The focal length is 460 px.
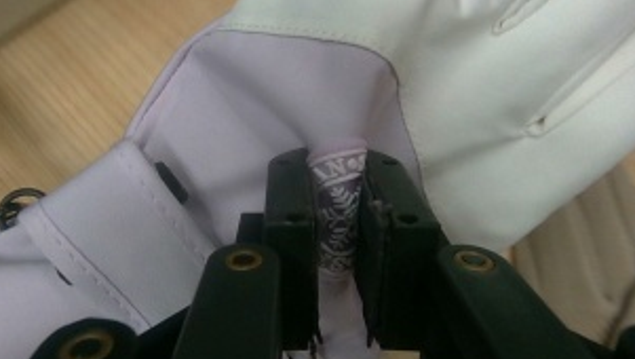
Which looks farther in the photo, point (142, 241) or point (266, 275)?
point (142, 241)

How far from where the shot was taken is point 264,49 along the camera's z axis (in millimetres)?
94

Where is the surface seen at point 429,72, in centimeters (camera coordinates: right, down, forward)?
(2.5, -2.4, 10.6)

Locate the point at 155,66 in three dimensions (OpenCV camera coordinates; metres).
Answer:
(-0.084, -0.058, 0.229)

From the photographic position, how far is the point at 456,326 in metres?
0.065

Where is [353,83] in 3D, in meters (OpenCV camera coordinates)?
(0.007, -0.020, 0.095)

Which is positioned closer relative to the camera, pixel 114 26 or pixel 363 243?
pixel 363 243

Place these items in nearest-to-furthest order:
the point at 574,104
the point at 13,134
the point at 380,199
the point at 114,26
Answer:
the point at 380,199, the point at 574,104, the point at 13,134, the point at 114,26

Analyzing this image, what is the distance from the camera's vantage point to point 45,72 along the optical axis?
0.223 meters

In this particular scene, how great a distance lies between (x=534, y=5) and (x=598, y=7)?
12 millimetres

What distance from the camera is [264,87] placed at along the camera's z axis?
0.099 metres

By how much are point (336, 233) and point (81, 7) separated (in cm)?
21.8

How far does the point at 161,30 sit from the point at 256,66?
0.166 m

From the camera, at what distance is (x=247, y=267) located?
7.0 cm

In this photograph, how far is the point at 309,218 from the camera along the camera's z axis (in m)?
0.079

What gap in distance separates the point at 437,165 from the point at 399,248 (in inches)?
2.18

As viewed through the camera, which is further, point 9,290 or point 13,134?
point 13,134

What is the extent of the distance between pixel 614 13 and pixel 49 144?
0.735ft

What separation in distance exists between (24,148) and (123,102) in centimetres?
5.2

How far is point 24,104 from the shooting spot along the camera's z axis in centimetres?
21.8

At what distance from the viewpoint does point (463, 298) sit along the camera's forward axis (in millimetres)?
64

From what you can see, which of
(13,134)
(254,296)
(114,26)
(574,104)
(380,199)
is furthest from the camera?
(114,26)

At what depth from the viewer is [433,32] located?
0.098 m
